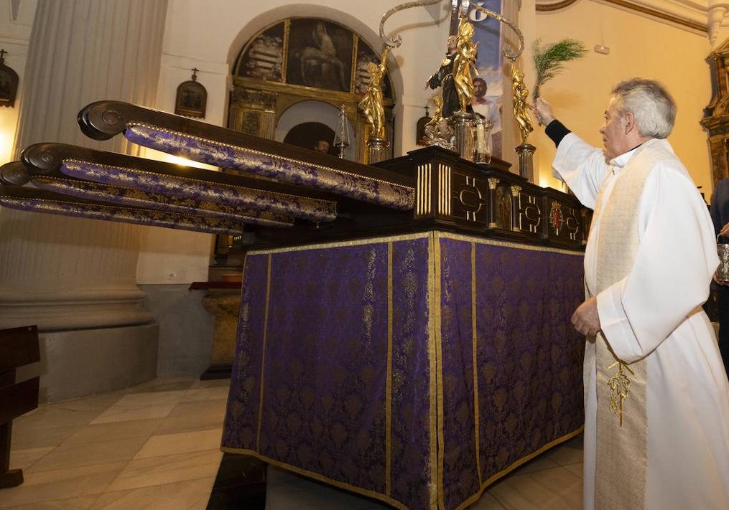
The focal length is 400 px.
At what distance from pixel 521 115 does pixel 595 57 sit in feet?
23.5

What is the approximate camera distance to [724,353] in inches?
86.5

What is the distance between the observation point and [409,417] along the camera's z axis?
158 centimetres

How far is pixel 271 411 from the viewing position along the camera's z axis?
2.21 metres

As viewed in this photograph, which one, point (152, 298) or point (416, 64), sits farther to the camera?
point (416, 64)

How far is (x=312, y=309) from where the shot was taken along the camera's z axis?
2.08 meters

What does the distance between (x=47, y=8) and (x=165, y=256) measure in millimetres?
2836

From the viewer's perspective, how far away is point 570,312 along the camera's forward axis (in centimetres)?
262

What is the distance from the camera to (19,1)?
556 cm

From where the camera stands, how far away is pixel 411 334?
1620 mm

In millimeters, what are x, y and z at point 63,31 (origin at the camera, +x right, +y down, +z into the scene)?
(-3041, -2275, 4294)

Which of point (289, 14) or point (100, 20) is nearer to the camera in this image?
point (100, 20)

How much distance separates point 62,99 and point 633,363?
518 cm

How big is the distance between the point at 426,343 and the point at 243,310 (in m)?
1.37

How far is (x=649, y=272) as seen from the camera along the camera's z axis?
1134 millimetres

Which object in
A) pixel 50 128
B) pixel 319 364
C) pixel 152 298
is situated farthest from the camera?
pixel 152 298

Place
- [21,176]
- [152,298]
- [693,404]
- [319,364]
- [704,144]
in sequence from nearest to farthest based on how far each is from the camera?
[693,404] < [21,176] < [319,364] < [152,298] < [704,144]

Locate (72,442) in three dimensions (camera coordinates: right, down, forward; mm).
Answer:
(-1907, 1230, 2742)

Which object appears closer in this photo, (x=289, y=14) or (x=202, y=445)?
(x=202, y=445)

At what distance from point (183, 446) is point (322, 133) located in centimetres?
631

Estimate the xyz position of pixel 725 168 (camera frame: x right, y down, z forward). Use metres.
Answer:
(7.63, -1.82, 8.17)

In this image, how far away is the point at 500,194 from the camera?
2.06 metres

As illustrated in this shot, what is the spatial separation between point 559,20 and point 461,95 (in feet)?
25.7
